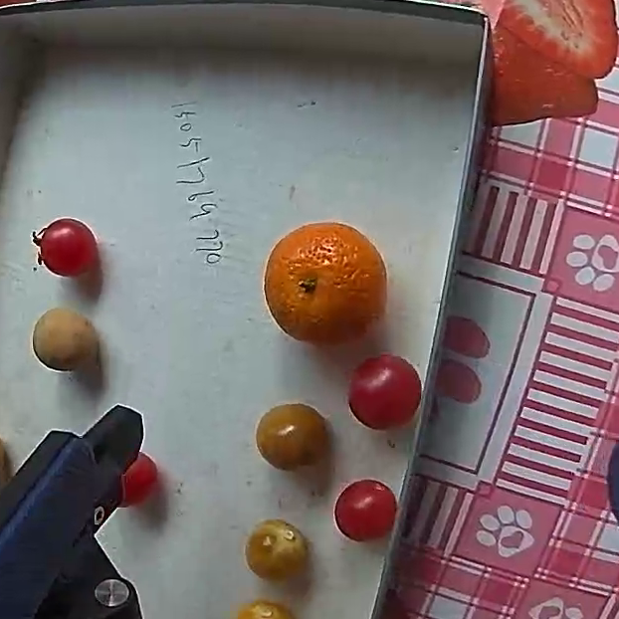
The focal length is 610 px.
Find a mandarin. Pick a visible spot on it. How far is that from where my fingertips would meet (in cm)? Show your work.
Where the fingertips would meet: pixel (356, 432), depth ≈ 12.9 cm
Mandarin: pixel (323, 269), depth ≈ 16.9 cm
Ahead = object depth - fingertip depth = 16.9 - 12.9 = 4.0 cm
Right of the fingertips ≈ -0.9 cm
Down from the fingertips ≈ -3.5 cm
Straight-line distance = √(ahead² + right² + down²) = √(4.0² + (-0.9)² + (-3.5)²) = 5.4 cm
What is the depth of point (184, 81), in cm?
21.7
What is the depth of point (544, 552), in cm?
17.9
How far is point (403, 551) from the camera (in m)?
0.191
